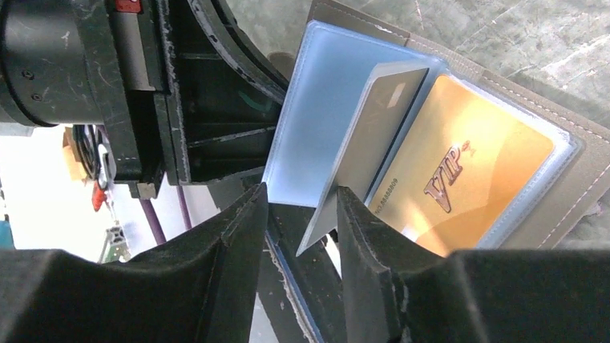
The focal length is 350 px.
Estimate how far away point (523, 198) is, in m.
0.13
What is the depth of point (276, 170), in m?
0.16
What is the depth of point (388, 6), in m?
0.18
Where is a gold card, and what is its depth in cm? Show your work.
Pixel: (471, 155)
Edge pixels: (405, 139), (507, 206)
Size in pixels = sqrt((507 - 405)^2 + (206 - 139)^2) = 122 px
Real size: about 5.1 cm
Distance from the camera = focal length * real size / size in pixels = 350 * 5.1 / 122 = 14.6 cm
